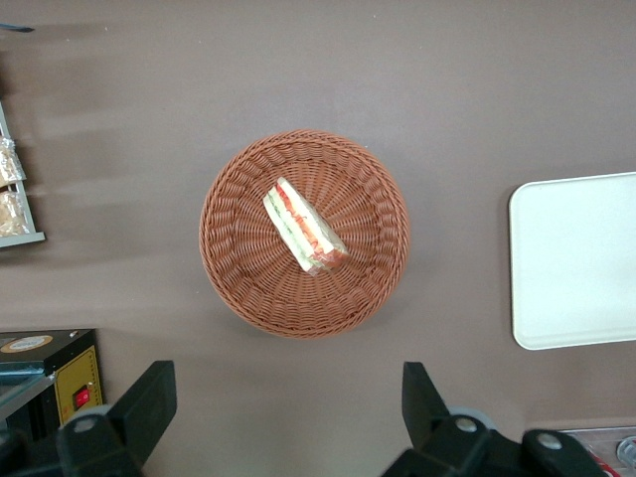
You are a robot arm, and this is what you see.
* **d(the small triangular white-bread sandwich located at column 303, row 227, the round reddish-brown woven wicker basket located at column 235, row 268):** 15.4 cm
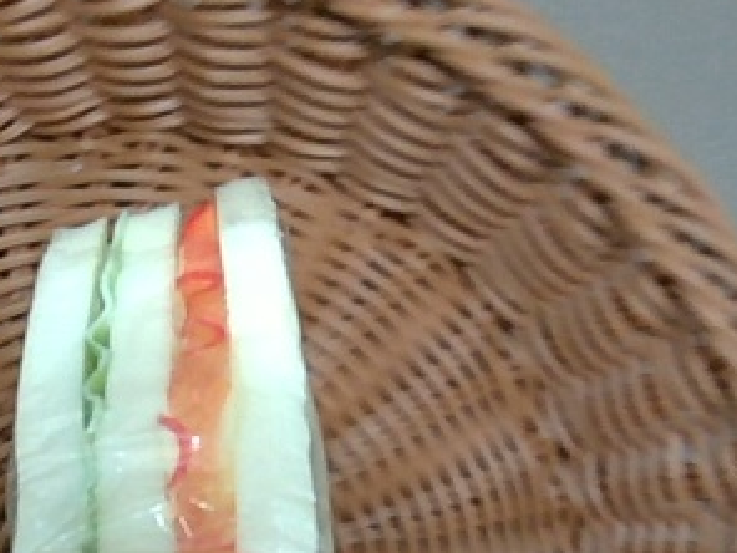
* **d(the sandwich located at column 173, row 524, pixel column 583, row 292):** 11.2 cm
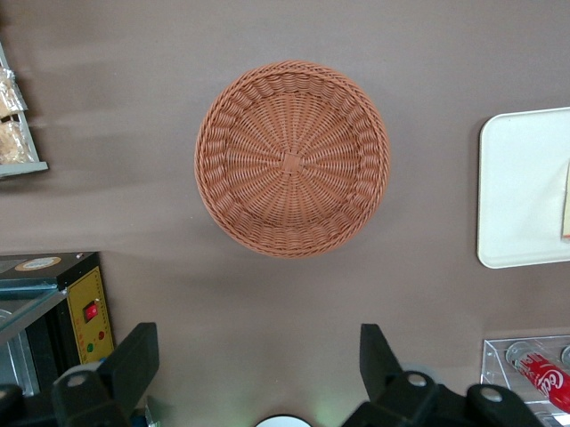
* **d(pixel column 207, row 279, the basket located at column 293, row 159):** 26.2 cm
